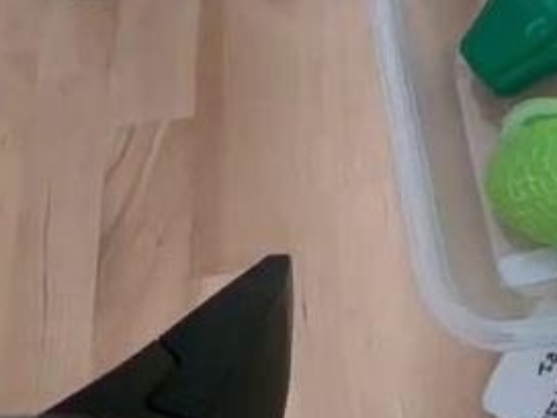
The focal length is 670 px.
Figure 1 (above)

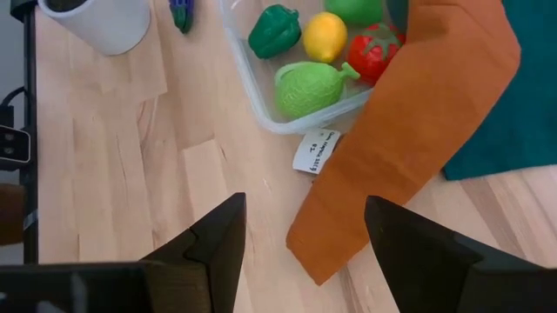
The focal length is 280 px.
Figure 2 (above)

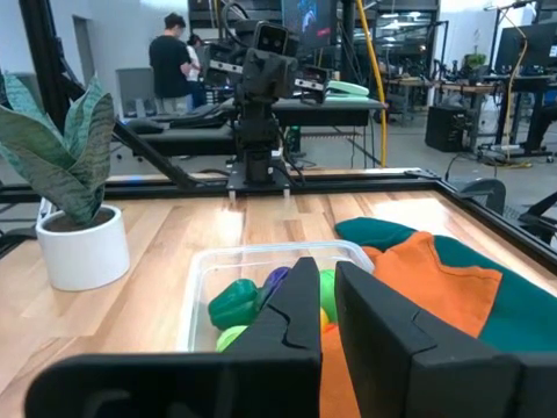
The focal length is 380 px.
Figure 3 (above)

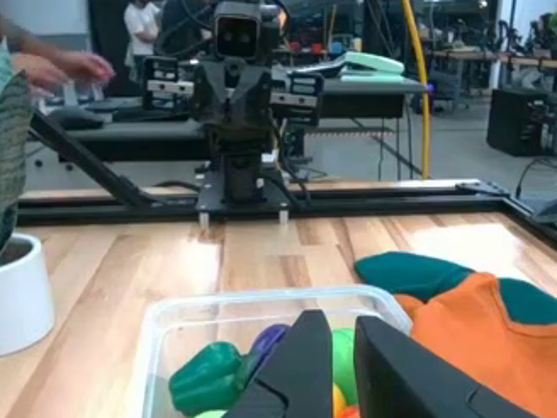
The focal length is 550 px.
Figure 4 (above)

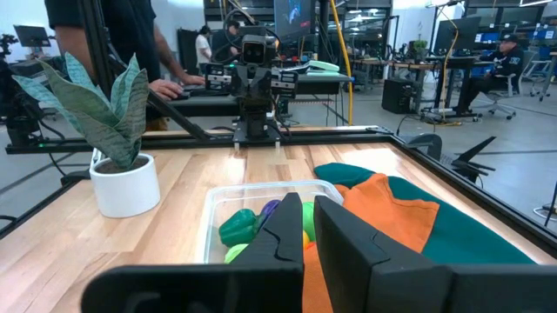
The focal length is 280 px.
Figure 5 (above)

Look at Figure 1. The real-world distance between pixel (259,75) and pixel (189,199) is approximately 68 mm.
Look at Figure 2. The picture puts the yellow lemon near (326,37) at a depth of 265 mm.
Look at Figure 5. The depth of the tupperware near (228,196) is 384 mm.
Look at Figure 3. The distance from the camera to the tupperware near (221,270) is 386 mm.
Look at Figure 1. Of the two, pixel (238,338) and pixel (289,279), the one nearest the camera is pixel (238,338).
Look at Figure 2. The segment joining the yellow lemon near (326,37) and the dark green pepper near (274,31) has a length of 52 mm.
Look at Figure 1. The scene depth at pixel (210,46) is 335 mm.
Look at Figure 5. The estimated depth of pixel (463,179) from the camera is 524 mm.
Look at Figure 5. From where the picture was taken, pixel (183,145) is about 753 mm away.
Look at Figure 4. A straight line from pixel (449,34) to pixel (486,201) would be 4923 mm long.
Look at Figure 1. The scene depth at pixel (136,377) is 69 mm.
